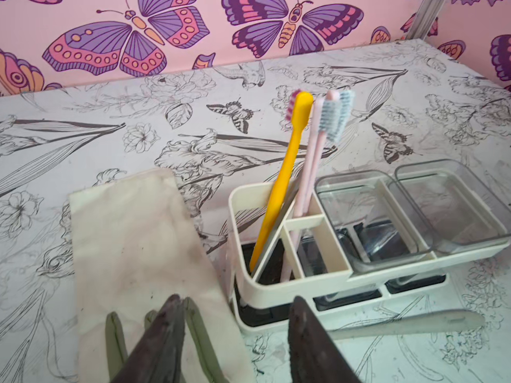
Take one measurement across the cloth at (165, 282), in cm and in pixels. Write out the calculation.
True span ≈ 13.7 cm
Edges: (76, 286), (218, 281)
Span in pixels = √((218 − 76)² + (286 − 281)²) = 142 px
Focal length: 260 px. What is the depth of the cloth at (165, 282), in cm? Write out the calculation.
Distance from the camera = focal length × true span ÷ span in pixels = 260 × 13.7 ÷ 142 = 25.1 cm
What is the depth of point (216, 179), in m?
0.36
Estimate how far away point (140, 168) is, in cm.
36.7
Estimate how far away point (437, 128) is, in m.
0.46
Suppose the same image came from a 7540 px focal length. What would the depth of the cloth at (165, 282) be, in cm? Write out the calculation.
Distance from the camera = focal length × true span ÷ span in pixels = 7540 × 13.7 ÷ 142 = 727.5 cm
